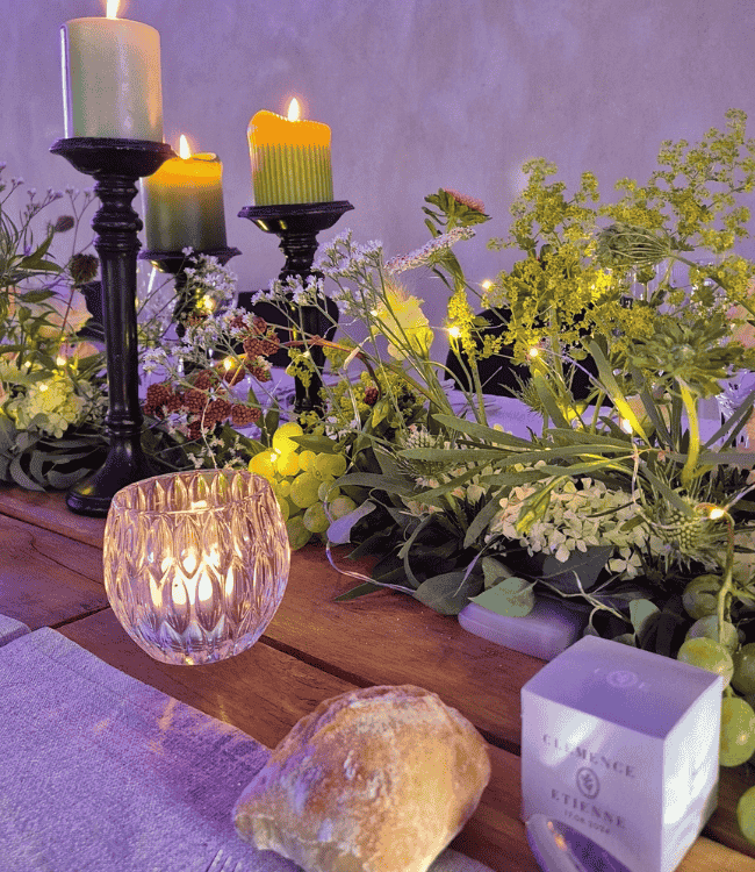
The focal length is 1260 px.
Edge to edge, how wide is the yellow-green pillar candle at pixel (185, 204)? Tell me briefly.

That'd be about 6.5 cm.

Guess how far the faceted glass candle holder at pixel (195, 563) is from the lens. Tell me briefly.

56.8 cm.

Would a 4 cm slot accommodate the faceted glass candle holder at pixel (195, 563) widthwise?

no

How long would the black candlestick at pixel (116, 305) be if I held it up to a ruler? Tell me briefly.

Approximately 24.1 cm.

